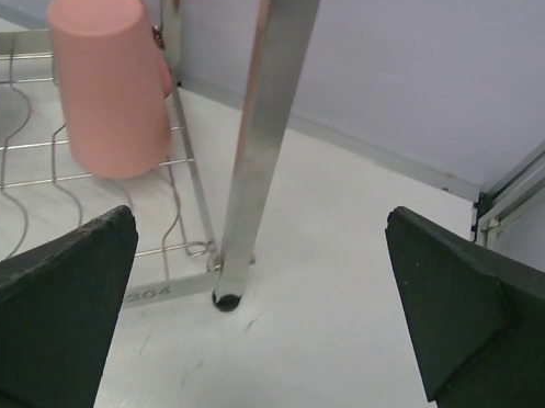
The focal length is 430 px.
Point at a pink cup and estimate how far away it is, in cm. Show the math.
Location: (118, 132)
Endpoints: (60, 90), (155, 72)
Apparent size = sqrt((155 - 60)^2 + (90 - 72)^2) = 97 px
Physical size: about 6.7 cm
Distance from the camera = focal length * physical size / apparent size = 430 * 6.7 / 97 = 29.7 cm
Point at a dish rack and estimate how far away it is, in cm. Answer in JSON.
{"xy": [4, 187], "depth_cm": 38.1}
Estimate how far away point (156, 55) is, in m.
0.317
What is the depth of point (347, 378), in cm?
32.8
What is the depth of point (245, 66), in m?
0.461
